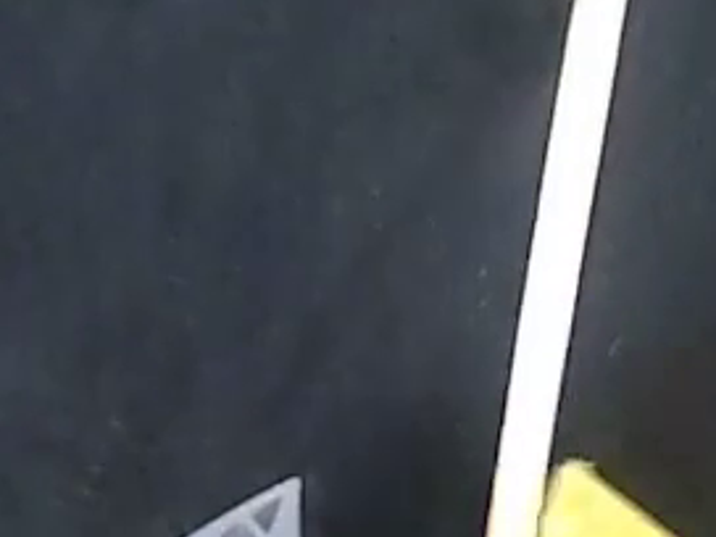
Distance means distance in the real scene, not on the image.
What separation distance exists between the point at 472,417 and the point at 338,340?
0.059 ft

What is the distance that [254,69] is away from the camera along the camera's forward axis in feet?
0.43

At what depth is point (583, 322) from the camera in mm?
137

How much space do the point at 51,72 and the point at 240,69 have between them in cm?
2.0

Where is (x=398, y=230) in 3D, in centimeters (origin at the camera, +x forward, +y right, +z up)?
(13.4, 0.5, 0.4)

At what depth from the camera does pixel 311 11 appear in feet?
0.43

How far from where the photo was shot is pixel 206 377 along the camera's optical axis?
0.14 m

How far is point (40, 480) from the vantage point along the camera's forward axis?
0.14 metres

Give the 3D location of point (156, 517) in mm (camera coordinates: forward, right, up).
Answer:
(136, -23, -28)

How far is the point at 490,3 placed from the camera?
0.436 feet

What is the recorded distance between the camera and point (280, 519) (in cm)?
12.5

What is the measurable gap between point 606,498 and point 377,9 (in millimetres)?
60

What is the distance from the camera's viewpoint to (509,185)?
0.14 metres

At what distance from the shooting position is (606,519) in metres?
0.12

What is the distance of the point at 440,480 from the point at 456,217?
0.101 feet

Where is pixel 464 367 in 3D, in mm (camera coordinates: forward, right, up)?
(136, 12, -11)

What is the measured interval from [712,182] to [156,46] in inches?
2.52
